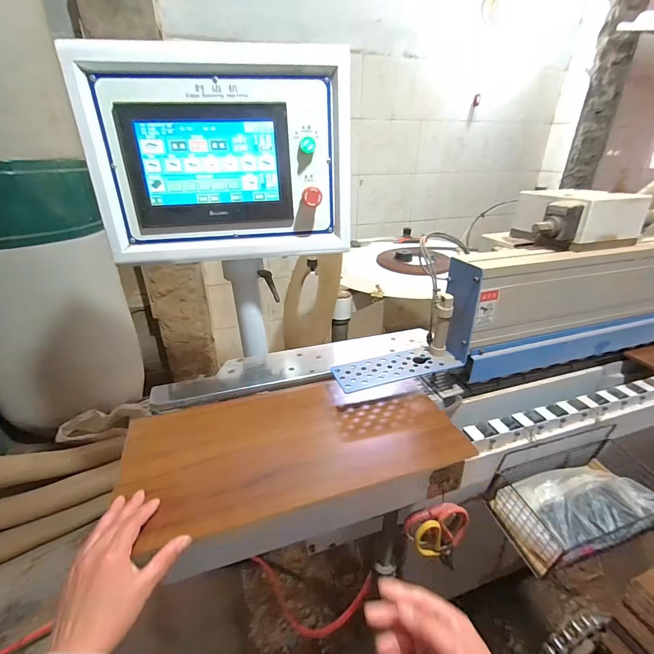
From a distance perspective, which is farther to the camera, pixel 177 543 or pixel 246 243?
pixel 246 243

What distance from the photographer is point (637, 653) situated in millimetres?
457

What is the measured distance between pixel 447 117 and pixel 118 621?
279.6 cm

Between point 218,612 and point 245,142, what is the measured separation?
4.385 ft

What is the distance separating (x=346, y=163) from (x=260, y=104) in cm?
17.3

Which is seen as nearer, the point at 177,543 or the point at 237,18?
the point at 177,543

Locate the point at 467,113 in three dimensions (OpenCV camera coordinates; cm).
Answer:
(95.3, -144.9, 233.2)

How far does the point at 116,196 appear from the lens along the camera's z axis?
59.4 centimetres

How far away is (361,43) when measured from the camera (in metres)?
1.920

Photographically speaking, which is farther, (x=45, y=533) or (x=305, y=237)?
(x=45, y=533)

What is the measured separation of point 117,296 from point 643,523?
6.365 feet

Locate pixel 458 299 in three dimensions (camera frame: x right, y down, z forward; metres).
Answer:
(0.228, -0.047, 0.595)

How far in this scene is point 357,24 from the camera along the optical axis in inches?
73.31

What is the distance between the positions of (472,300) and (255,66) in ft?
1.710

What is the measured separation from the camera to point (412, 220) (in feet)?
8.247

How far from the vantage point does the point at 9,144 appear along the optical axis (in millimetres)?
1433

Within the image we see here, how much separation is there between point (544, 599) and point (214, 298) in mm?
2048

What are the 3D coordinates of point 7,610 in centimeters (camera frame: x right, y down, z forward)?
(-109.6, 97.1, 117.6)

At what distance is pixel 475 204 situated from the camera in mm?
2593

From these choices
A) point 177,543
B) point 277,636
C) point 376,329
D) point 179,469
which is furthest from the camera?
point 376,329

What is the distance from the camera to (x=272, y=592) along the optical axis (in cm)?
116.9

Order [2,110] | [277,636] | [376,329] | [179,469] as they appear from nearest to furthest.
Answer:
[179,469] < [277,636] < [2,110] < [376,329]

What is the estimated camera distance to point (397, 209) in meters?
2.445
